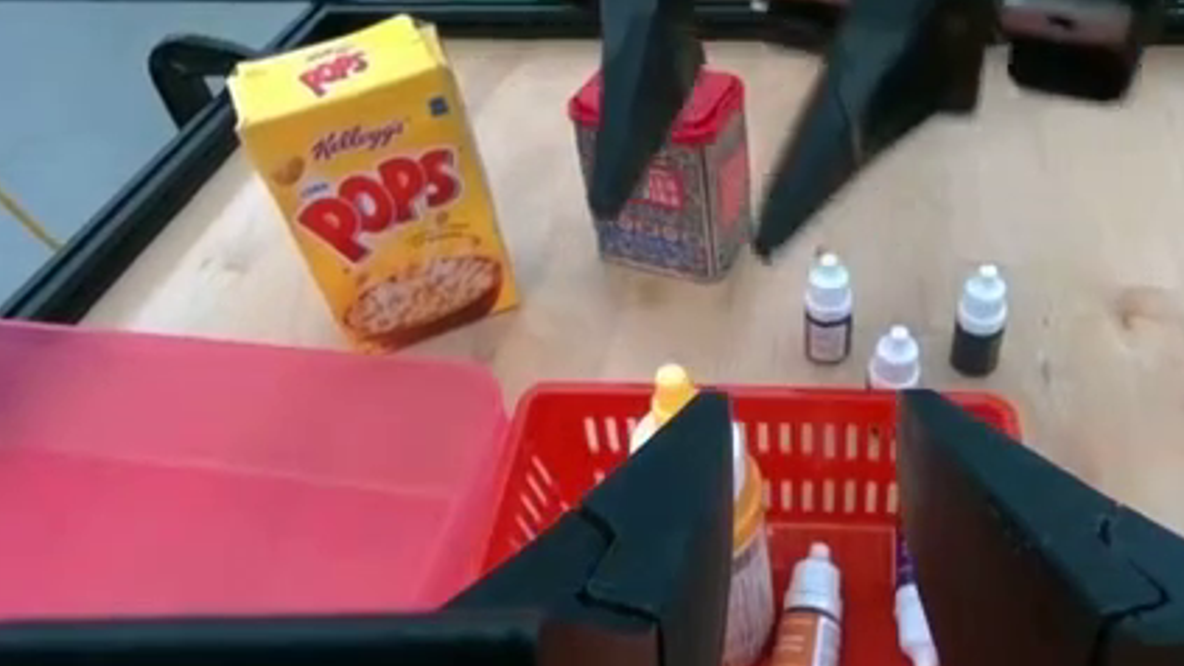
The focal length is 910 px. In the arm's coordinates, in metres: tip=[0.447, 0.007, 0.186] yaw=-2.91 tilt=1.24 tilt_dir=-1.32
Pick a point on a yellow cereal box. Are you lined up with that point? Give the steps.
Yellow cereal box: pixel (354, 116)
Where the gripper would land, going straight down: below the image
Error right in the image ≈ -0.142 m
Error up in the image ≈ 0.199 m
Image right, in the arm's axes = (cos(yaw), sin(yaw)) = (cos(-2.91), sin(-2.91)) = (-0.973, -0.230)
Image up, in the arm's axes = (-sin(yaw), cos(yaw)) = (0.230, -0.973)
Move = error right × image right + error up × image up = -0.142 × (-0.973, -0.230) + 0.199 × (0.230, -0.973) = (0.184, -0.161) m
Target = tip + move = (0.447, 0.007) + (0.184, -0.161) = (0.631, -0.154) m
Length of the move = √(0.184² + (-0.161)²) = 0.244 m
Lined up (within 0.02 m)? 0.244 ≥ 0.02, so no
